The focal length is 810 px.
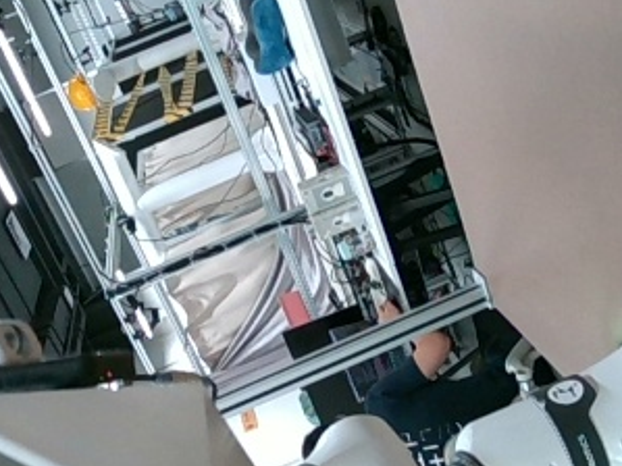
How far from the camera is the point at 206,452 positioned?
153 mm

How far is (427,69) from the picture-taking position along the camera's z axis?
1372mm

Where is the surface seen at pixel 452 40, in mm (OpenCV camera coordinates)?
(205, -278, 1187)

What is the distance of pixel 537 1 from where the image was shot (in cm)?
85.6

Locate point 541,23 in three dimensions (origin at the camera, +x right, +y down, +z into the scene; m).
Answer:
(0.244, -0.220, 0.867)

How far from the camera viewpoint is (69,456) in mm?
135

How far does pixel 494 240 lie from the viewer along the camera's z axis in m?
1.385

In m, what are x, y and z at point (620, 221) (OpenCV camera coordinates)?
(0.331, -0.011, 0.864)

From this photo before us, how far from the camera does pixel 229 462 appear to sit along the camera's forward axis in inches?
6.39

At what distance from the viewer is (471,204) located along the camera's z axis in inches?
56.39

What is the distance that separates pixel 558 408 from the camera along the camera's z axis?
894mm

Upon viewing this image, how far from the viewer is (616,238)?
2.907 ft
